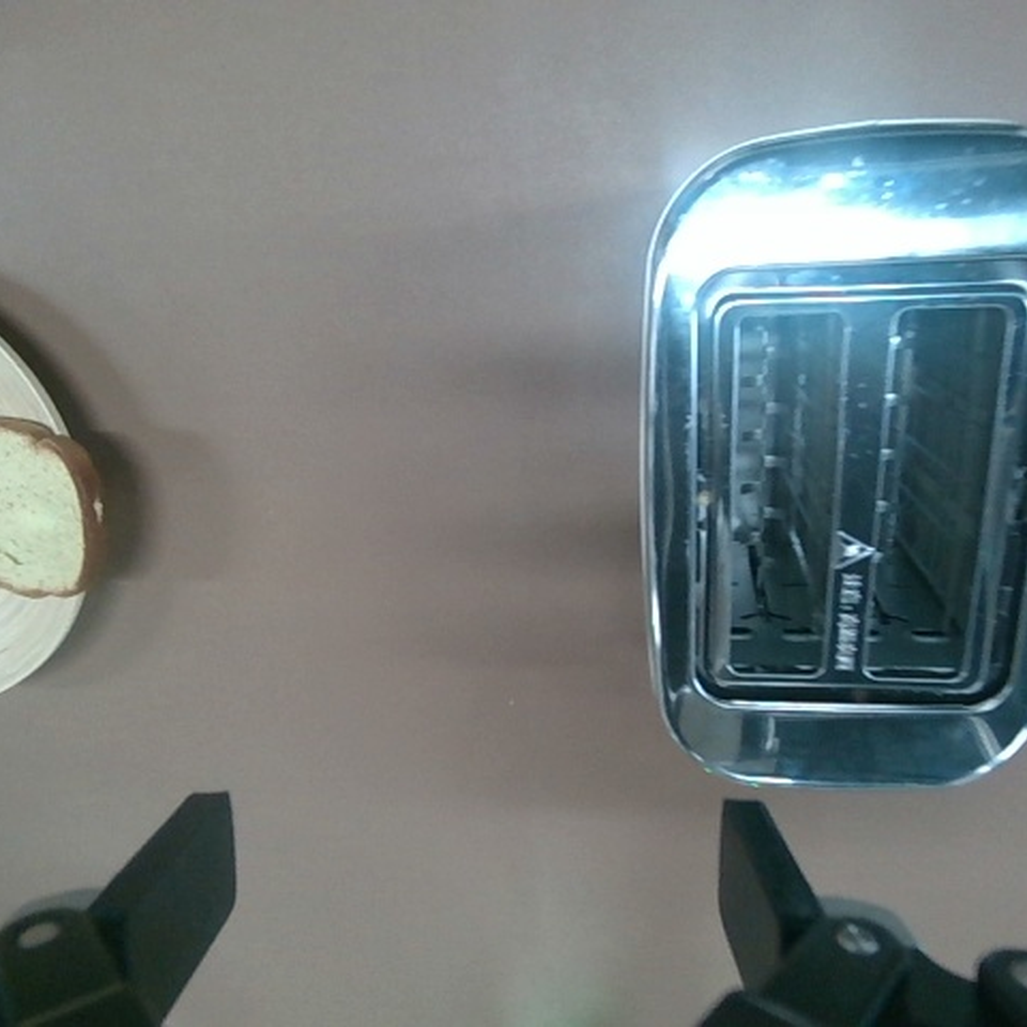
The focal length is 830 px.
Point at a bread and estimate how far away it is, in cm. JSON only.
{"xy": [13, 491], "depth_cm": 50.8}
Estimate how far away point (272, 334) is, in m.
0.502
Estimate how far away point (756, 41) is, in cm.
41.3
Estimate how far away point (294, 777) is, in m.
0.605
